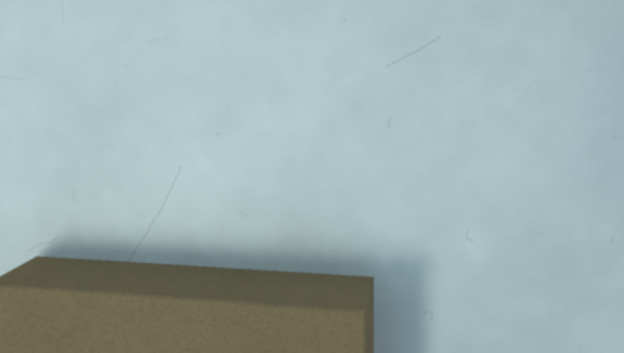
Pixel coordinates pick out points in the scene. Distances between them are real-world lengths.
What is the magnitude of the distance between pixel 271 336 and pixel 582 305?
0.128 m

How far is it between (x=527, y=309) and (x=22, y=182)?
9.40 inches

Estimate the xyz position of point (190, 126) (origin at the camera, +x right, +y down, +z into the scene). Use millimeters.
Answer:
(-54, -22, 268)

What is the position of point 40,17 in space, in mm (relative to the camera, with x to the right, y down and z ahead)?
(-123, -72, 270)

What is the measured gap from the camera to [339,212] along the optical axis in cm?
26.3

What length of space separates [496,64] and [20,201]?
229 millimetres

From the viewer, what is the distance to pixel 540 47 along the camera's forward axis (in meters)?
0.234

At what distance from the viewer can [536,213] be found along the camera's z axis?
0.248 meters

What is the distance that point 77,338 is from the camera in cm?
26.0

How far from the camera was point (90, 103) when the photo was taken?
0.275 m

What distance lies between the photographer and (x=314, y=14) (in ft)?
0.811

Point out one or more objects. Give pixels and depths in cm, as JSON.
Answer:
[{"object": "box", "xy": [178, 340], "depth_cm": 25.1}]

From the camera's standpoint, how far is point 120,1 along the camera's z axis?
261 mm

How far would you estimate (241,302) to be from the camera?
0.794 ft

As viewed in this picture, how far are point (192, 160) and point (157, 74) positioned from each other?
0.135 feet
